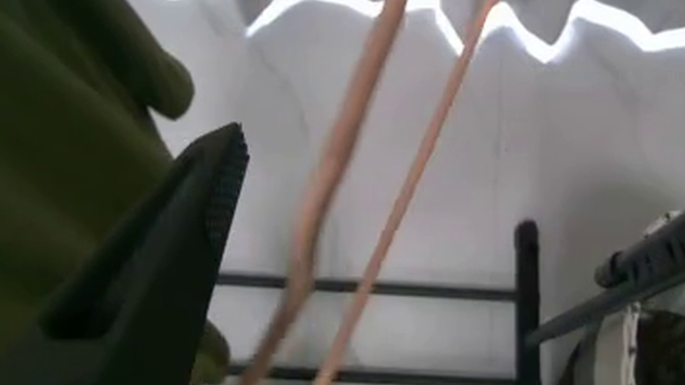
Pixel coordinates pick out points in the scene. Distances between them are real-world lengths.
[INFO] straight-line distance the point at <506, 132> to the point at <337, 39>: 38.2 cm
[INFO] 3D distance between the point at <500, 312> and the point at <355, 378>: 27.1 cm
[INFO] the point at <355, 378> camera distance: 106.9 cm
